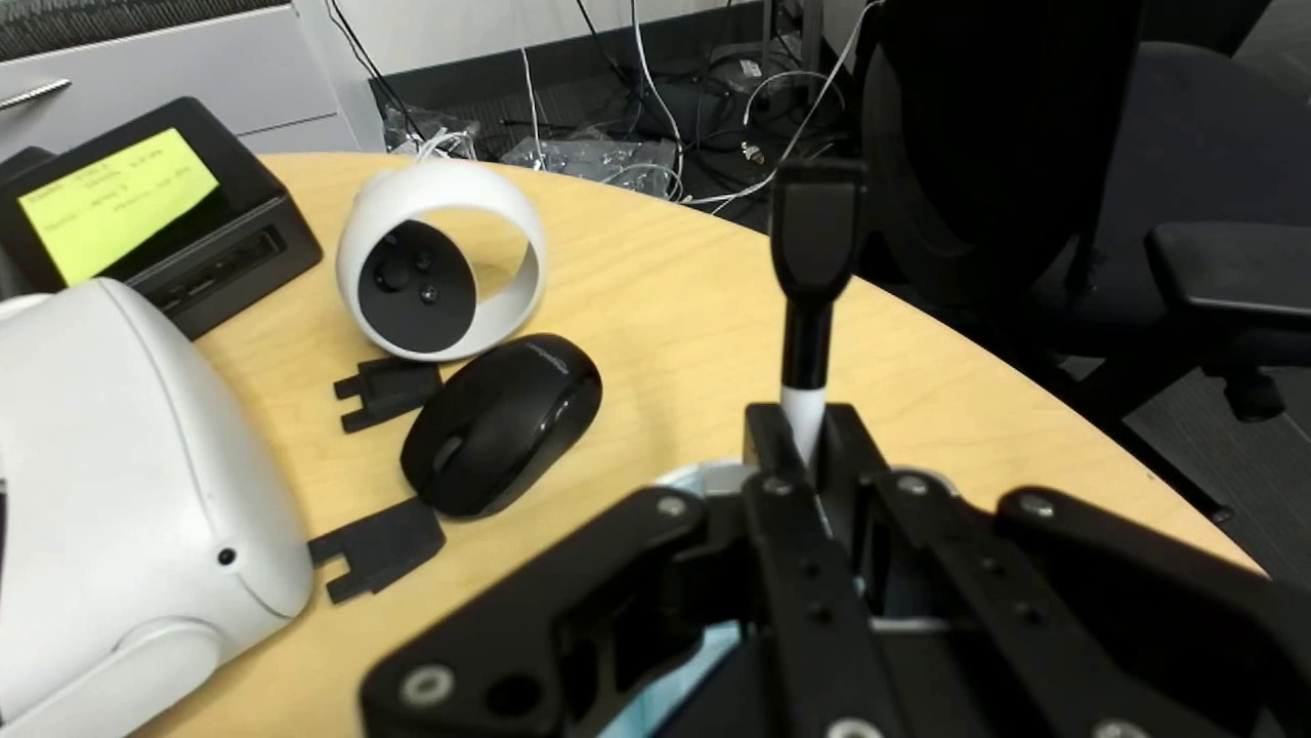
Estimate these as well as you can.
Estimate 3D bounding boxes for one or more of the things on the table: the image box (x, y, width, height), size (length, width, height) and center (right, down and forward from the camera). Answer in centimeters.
- black computer mouse: [400, 334, 202, 184], [8.9, 5.5, 3.1], [-6.5, 2.6, 33.0] cm

